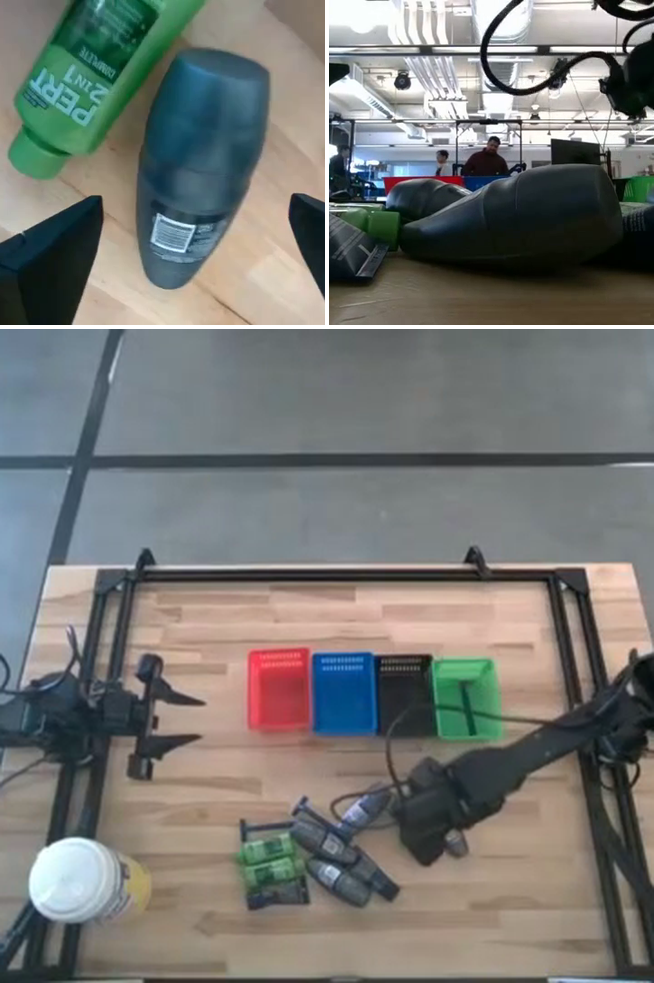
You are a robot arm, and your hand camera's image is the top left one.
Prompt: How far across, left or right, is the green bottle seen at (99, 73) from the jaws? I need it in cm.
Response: Left by 3.6 centimeters.

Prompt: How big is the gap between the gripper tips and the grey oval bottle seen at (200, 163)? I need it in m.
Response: 0.019 meters.

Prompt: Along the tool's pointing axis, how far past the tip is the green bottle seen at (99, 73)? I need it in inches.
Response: 0.3 inches.

